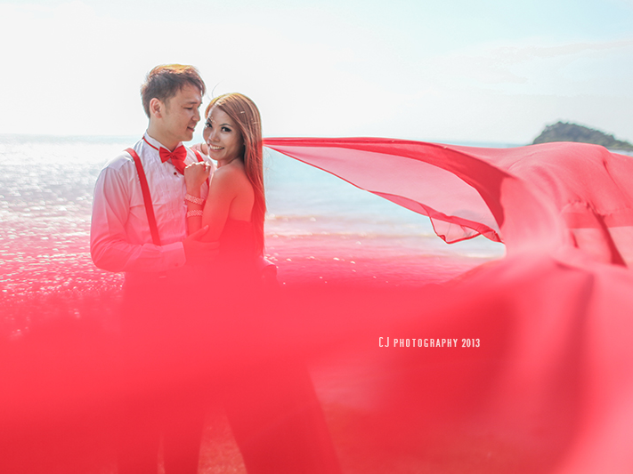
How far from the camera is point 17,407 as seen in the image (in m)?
3.04

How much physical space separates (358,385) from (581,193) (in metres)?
2.20

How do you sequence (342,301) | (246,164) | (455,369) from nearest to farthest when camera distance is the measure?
1. (246,164)
2. (455,369)
3. (342,301)

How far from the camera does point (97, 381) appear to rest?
2.90 meters

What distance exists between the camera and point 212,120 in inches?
99.6

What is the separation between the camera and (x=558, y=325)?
2.87m

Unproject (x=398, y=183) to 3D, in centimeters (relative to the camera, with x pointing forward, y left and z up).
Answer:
(403, -76, 49)

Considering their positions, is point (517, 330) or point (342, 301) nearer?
point (517, 330)

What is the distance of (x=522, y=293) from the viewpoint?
2.94 metres

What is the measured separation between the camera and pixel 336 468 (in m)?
2.73

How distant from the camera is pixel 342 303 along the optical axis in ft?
15.5

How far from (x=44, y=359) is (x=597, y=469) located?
403 cm

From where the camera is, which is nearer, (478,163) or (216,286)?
(216,286)

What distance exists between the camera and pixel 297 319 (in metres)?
3.20

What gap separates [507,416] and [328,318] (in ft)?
4.71

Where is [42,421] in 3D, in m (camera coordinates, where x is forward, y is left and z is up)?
(2.87, 1.77, -1.19)

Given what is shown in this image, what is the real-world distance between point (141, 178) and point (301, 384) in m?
1.67

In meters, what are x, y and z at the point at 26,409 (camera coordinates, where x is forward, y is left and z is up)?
(2.99, 1.95, -1.16)

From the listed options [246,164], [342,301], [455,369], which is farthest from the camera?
[342,301]

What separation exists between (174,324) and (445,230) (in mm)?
2634

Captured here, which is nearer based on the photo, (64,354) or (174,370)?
(174,370)

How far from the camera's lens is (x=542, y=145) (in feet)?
12.6

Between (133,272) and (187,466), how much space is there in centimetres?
114
